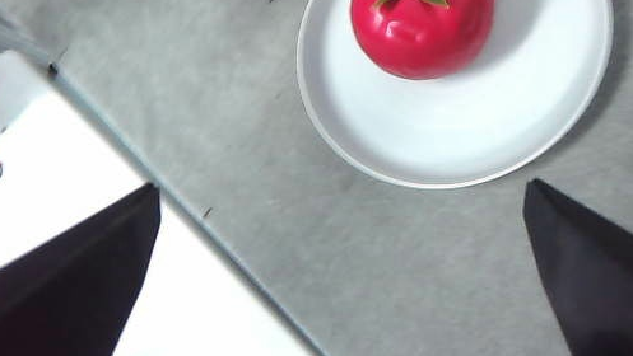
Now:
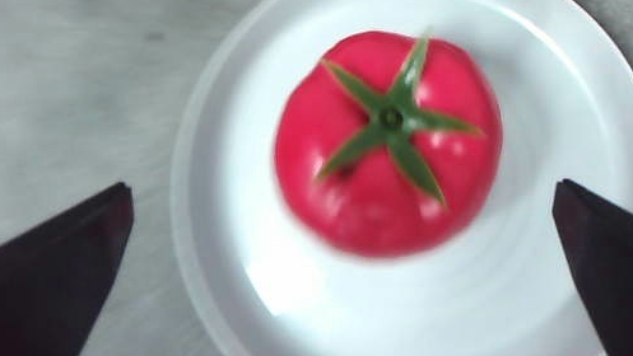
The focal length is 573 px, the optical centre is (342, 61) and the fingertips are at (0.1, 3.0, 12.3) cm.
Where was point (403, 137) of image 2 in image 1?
out of view
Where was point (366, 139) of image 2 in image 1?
out of view
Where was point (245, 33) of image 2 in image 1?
out of view
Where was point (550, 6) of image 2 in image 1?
out of view
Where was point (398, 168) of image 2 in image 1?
out of view
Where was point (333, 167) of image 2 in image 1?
[381, 2]
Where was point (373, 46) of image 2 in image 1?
out of view
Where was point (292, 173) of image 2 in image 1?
[362, 20]
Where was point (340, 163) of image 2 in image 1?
[386, 0]
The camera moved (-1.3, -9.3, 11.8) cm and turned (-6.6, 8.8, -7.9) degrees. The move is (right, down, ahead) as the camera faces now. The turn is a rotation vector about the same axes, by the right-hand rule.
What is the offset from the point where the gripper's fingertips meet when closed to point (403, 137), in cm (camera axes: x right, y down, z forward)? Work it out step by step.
Match in image 1: out of view, so can't triangulate
Depth ≈ 17.6 cm
Right of the camera = (x − centre x) × depth / focal length = (403 − 342) × 17.6 / 573 = 1.9 cm
Down from the camera = (y − centre y) × depth / focal length = (137 − 61) × 17.6 / 573 = 2.3 cm
From the fingertips = (right, down, depth) − fingertips = (1.9, 2.3, 17.6) − (0.1, 3.0, 12.3) = (1.8, -0.7, 5.3) cm
If I closed now, would that point be between the fingertips? no
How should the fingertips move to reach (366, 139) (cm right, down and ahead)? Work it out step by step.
Match in image 1: out of view, so can't triangulate
Depth ≈ 17.6 cm
Right of the camera = (x − centre x) × depth / focal length = (366 − 342) × 17.6 / 573 = 0.7 cm
Down from the camera = (y − centre y) × depth / focal length = (139 − 61) × 17.6 / 573 = 2.4 cm
From the fingertips = (right, down, depth) − fingertips = (0.7, 2.4, 17.6) − (0.1, 3.0, 12.3) = (0.6, -0.6, 5.3) cm
If I closed now, would that point be between the fingertips? no
